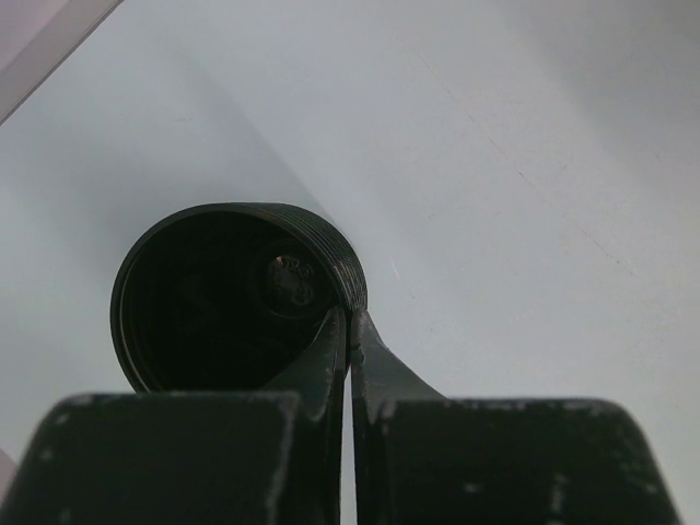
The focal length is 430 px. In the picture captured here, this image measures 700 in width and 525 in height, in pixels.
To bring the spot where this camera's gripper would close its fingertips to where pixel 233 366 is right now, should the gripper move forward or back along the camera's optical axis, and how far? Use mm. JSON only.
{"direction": "forward", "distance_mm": 46}

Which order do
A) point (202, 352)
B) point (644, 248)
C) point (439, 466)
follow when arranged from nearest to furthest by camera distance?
point (439, 466) → point (202, 352) → point (644, 248)

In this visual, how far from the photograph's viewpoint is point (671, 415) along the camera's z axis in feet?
0.976

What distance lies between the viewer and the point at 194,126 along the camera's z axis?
277 millimetres

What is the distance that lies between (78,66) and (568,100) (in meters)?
0.314

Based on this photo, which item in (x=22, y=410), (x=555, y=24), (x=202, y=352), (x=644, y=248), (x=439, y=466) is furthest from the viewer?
(x=22, y=410)

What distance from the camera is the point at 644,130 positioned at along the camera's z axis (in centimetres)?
26.7

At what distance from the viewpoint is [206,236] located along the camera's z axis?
193 mm

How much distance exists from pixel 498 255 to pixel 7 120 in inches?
13.31

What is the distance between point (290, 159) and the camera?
278 mm

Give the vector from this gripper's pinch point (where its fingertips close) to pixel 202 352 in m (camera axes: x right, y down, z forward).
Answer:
(-0.065, 0.021, 0.040)

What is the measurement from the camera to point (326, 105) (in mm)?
271

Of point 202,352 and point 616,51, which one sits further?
point 616,51

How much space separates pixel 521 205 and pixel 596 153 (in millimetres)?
56

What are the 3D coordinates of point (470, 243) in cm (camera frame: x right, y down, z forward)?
(7.7, -1.5, 28.2)

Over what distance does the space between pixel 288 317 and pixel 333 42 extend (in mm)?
172

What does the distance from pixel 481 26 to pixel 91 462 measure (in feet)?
0.974

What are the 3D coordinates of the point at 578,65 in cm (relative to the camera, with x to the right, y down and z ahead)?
(13.9, -12.4, 26.2)

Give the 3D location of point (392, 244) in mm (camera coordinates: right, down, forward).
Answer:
(25, -14, 284)

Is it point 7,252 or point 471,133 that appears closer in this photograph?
point 471,133

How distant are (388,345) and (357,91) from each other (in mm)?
169

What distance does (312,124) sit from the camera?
0.273 metres

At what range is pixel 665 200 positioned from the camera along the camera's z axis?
274mm

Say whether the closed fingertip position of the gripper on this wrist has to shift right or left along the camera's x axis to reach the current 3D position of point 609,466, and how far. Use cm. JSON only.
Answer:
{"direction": "right", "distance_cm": 2.1}

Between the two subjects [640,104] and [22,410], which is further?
[22,410]

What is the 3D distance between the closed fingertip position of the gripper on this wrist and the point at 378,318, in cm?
14.5

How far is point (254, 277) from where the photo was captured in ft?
0.785
